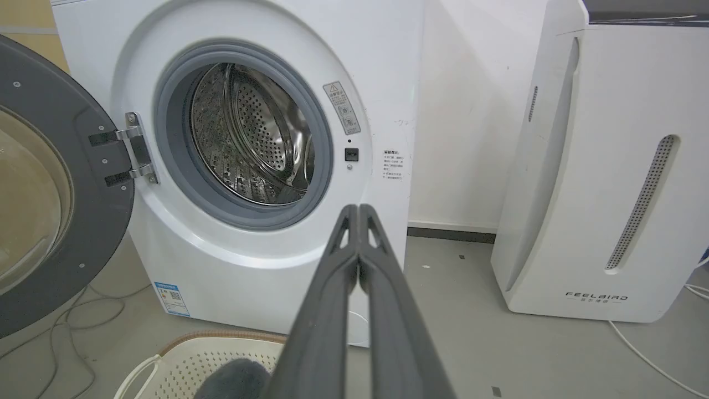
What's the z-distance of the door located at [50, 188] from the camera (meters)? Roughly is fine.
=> around 0.39m
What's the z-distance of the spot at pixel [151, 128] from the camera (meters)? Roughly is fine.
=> around 0.49m
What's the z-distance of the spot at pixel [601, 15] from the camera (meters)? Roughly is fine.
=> around 0.42m
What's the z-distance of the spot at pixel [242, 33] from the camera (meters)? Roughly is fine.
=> around 0.39m
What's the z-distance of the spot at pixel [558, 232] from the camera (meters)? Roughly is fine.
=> around 0.58m
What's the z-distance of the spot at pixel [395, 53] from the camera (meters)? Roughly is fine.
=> around 0.35m
